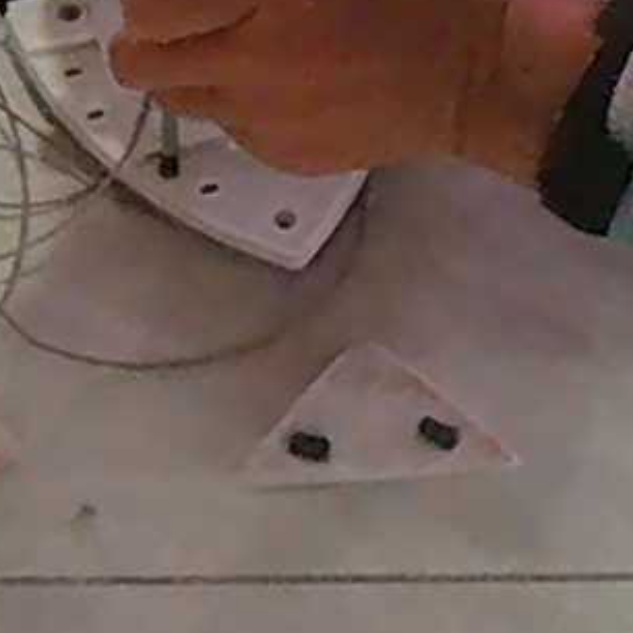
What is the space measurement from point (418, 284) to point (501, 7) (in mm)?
131

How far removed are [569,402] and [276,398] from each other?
0.102 meters

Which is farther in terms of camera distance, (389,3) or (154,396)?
(154,396)

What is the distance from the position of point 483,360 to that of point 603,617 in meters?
0.092

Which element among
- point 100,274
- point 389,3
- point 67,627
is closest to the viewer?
point 389,3

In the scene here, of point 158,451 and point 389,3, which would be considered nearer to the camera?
point 389,3

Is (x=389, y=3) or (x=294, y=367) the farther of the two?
(x=294, y=367)

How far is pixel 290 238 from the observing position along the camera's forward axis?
427mm

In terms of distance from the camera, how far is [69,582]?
0.393 m

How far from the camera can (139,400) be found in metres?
0.417

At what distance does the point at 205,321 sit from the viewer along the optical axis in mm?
428

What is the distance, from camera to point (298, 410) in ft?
1.348

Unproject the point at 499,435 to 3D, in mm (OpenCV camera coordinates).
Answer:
(62, 40, 414)

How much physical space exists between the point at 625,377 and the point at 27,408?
0.209 metres

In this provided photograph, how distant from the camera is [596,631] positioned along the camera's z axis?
0.400 m

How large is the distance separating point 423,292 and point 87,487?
13.5cm

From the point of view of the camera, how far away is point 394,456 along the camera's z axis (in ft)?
1.338

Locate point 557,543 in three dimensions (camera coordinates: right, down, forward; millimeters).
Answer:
(80, 75, 410)

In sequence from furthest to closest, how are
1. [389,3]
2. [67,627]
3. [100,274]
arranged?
1. [100,274]
2. [67,627]
3. [389,3]

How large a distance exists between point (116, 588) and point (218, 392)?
0.243 ft

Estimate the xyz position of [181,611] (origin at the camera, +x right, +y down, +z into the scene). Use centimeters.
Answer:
(-4.4, 9.5, 39.4)

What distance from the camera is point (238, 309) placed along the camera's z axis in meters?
0.431

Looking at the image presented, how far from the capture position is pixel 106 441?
411 mm
